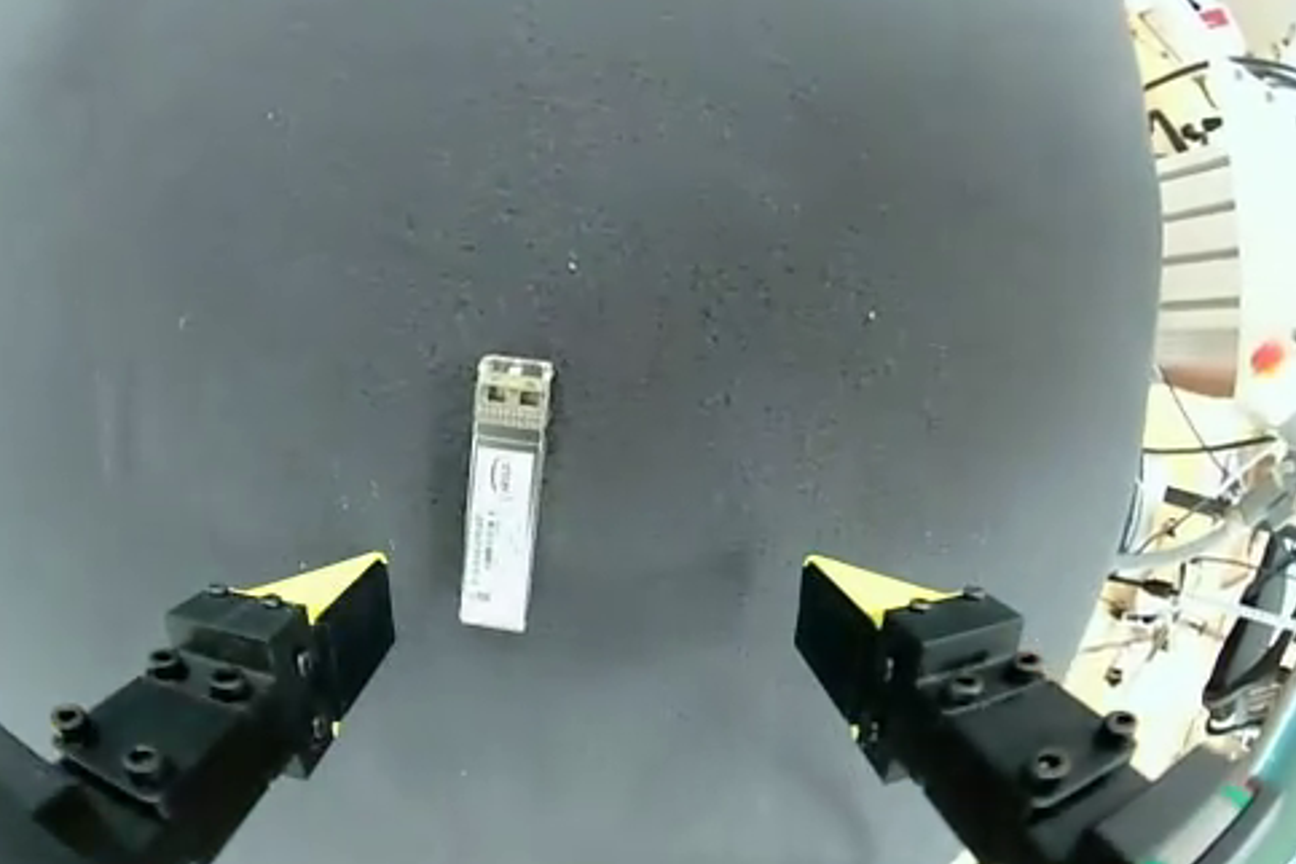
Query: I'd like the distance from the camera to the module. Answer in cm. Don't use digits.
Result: Eleven centimetres.
